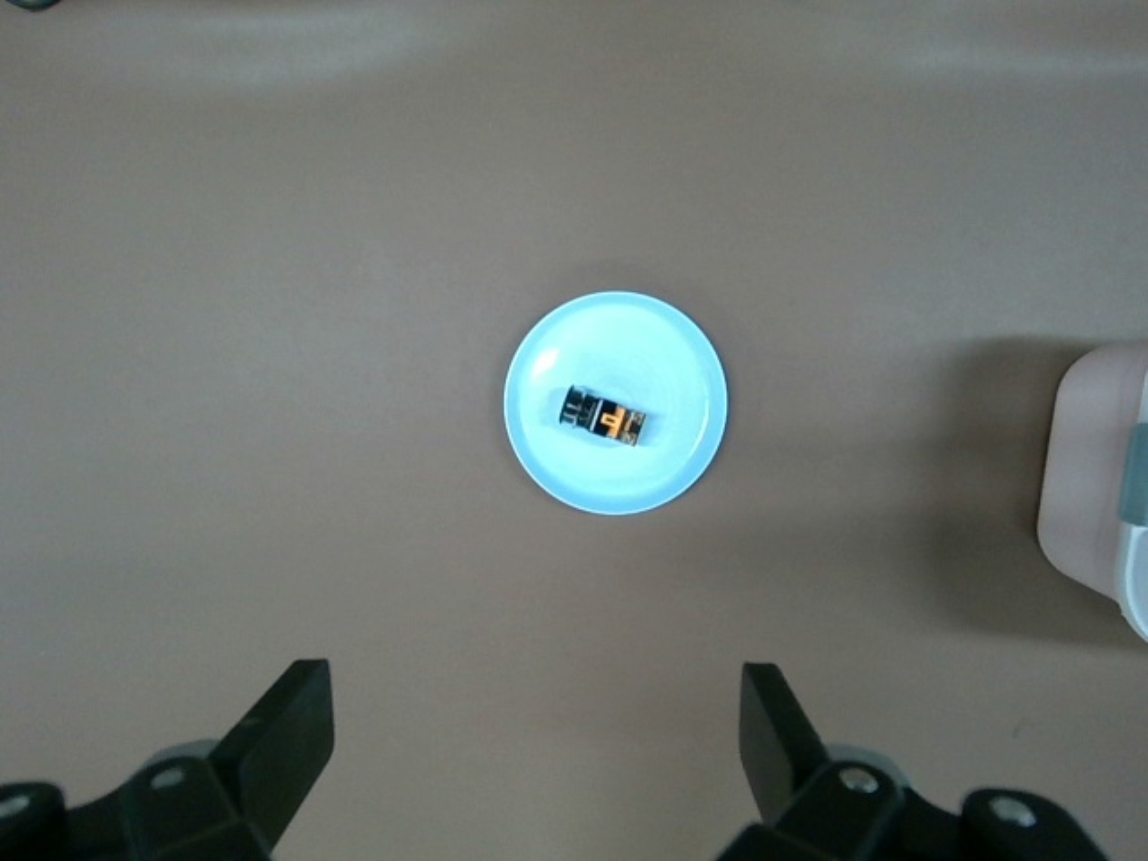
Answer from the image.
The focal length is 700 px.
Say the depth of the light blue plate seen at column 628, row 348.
The depth is 58.7 cm.
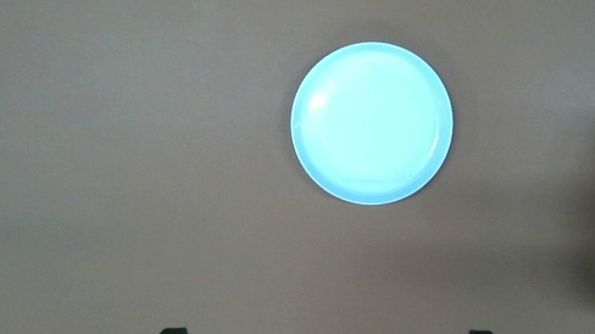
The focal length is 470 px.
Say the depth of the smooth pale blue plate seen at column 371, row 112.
The depth is 55.2 cm.
